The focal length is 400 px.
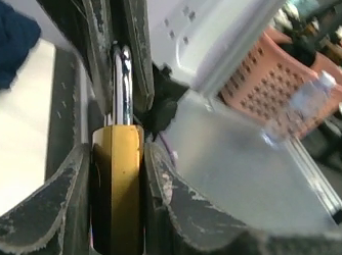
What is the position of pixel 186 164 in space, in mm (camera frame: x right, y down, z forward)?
(23, 57, 632)

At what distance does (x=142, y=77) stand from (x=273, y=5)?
0.703 m

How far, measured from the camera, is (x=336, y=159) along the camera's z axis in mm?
3824

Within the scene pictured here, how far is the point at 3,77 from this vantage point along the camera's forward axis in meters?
0.501

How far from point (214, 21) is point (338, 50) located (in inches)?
133.80

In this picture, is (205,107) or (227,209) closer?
(227,209)

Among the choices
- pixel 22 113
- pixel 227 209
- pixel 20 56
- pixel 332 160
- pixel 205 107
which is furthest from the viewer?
pixel 332 160

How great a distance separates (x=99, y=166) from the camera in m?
0.125

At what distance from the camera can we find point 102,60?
0.455 ft

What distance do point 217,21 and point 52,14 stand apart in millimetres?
297

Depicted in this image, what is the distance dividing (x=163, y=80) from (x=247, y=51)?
429 mm

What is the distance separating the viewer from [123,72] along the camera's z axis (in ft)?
0.451

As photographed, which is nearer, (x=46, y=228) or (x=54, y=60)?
(x=46, y=228)

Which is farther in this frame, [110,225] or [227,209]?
[227,209]

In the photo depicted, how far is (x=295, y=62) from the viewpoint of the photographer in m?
0.831

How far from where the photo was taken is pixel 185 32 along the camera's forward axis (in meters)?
0.439

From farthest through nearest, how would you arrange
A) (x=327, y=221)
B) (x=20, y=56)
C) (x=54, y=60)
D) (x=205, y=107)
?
1. (x=205, y=107)
2. (x=327, y=221)
3. (x=54, y=60)
4. (x=20, y=56)

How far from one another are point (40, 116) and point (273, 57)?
0.518 metres

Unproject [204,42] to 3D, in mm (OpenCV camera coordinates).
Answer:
(36, -96, 448)

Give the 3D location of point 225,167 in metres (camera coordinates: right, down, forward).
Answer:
(0.090, 0.067, 0.698)

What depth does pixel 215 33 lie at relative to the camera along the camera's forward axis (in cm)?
44.7

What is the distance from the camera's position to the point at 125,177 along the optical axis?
0.122m

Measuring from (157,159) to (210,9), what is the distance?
343 mm
